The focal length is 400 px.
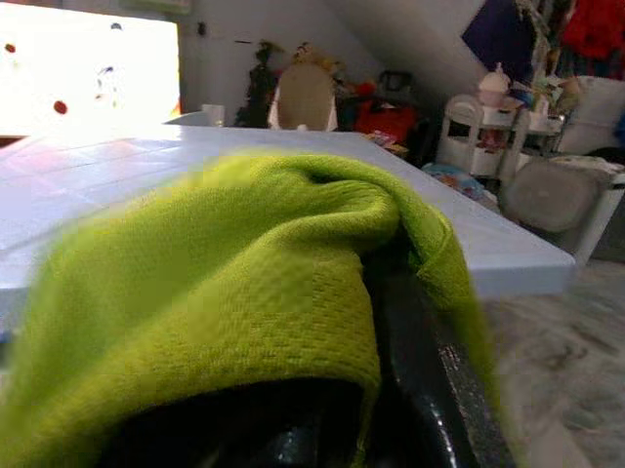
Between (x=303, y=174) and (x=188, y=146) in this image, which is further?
(x=188, y=146)

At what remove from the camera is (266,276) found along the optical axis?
0.199ft

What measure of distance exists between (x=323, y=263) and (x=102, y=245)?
5.6 cm

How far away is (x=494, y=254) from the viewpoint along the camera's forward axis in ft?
1.497

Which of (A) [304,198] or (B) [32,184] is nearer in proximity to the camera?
(A) [304,198]

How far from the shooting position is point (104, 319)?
0.084 metres

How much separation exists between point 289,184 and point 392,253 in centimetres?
2.5

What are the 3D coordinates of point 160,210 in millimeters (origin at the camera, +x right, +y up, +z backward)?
(-34, 5, -90)

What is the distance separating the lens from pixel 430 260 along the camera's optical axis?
78 millimetres

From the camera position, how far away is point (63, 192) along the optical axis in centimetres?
48.8

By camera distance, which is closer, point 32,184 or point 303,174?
point 303,174

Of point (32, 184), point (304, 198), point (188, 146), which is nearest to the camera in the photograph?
point (304, 198)

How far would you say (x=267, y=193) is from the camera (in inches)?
3.22

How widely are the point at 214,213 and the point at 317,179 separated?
0.077ft

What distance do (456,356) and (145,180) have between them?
58.0 cm

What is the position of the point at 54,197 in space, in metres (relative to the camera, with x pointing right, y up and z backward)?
(-0.305, 0.039, -0.468)

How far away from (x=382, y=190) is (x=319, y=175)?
14mm

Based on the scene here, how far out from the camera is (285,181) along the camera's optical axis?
0.270 feet

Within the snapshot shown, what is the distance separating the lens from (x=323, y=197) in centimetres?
8.2

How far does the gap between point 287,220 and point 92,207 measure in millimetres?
449

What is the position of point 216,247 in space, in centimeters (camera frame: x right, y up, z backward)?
(-2.0, -0.4, -8.3)

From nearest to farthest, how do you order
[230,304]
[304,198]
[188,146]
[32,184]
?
[230,304]
[304,198]
[32,184]
[188,146]

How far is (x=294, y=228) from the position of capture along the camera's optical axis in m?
0.070
